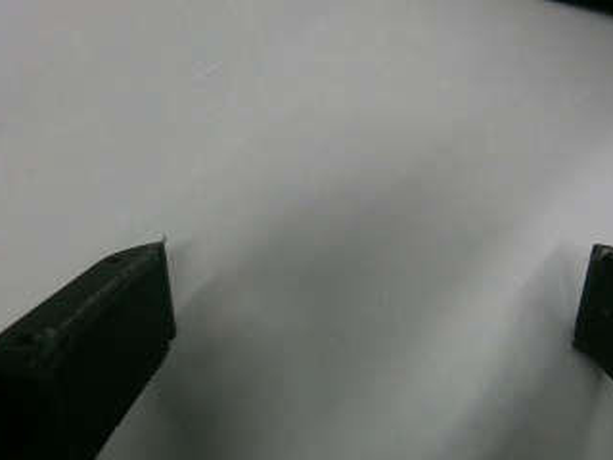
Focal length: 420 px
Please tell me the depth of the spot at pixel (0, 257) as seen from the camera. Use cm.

12.2 centimetres.

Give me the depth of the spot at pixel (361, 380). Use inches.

4.0 inches.

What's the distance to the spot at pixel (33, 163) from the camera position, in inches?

5.3 inches.

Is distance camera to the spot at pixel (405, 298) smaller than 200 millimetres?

Yes.

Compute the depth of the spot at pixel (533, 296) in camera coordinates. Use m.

0.106 metres.

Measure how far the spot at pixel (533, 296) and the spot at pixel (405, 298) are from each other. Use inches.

1.4 inches.

